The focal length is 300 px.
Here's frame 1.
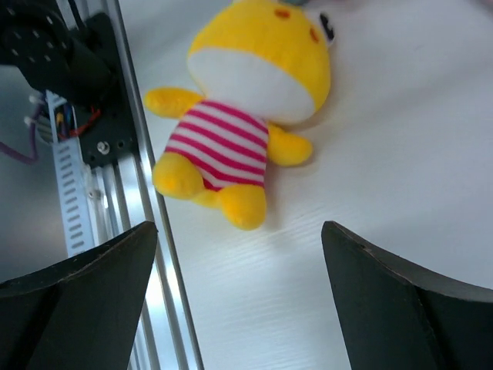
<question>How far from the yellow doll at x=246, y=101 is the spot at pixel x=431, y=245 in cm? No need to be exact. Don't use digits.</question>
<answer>Eighteen centimetres</answer>
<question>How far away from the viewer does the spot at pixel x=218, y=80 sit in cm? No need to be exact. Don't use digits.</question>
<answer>Twenty-three centimetres</answer>
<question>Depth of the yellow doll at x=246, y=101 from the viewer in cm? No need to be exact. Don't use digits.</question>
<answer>Twenty-three centimetres</answer>
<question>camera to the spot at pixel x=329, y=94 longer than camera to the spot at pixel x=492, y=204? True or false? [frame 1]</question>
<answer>True</answer>
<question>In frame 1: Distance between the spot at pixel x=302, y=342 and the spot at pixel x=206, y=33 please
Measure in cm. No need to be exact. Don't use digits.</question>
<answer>Twenty-six centimetres</answer>
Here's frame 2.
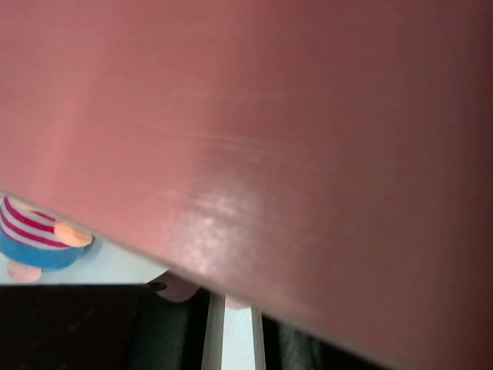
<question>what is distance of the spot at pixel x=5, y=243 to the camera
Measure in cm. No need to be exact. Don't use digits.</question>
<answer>Twenty-seven centimetres</answer>
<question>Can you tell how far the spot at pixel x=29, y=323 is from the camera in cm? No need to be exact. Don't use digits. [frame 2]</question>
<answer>Three centimetres</answer>
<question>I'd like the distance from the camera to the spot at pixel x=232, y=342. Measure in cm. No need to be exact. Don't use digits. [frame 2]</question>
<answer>Twenty-three centimetres</answer>
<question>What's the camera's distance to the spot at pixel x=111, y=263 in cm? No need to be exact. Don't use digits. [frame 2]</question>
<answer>Thirty centimetres</answer>
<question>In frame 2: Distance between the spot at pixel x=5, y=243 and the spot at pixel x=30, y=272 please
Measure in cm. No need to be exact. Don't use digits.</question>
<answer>Three centimetres</answer>
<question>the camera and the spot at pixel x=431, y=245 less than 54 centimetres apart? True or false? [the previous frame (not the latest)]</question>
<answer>True</answer>
